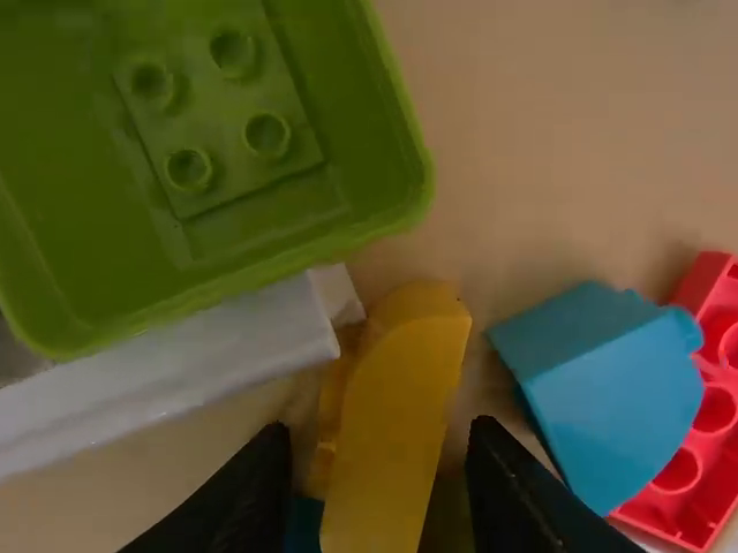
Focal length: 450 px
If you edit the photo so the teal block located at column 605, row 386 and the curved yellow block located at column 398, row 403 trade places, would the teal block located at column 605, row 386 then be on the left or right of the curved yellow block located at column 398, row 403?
Left

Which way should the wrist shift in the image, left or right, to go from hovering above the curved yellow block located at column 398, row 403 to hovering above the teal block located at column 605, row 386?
Right

